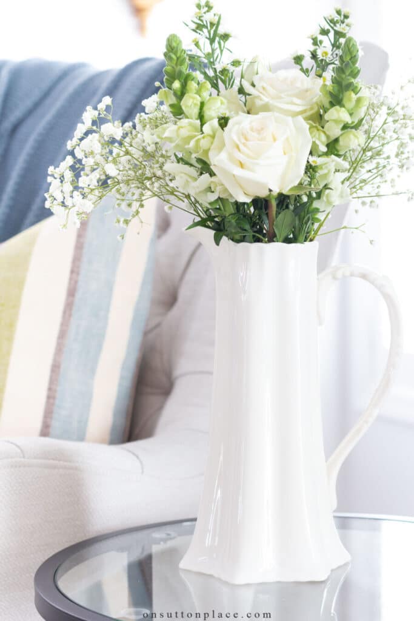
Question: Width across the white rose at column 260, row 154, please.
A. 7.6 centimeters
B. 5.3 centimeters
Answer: A. 7.6 centimeters

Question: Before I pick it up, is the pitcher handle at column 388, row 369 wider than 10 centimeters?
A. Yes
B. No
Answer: B. No

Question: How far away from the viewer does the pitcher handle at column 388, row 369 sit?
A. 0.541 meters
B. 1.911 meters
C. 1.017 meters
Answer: C. 1.017 meters

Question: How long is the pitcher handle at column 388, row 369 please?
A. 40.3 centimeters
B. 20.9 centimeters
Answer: B. 20.9 centimeters

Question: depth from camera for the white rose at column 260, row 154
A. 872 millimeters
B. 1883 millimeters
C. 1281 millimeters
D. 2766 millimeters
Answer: A. 872 millimeters

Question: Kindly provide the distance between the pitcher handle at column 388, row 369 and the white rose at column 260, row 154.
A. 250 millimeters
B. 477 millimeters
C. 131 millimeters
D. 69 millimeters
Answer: A. 250 millimeters

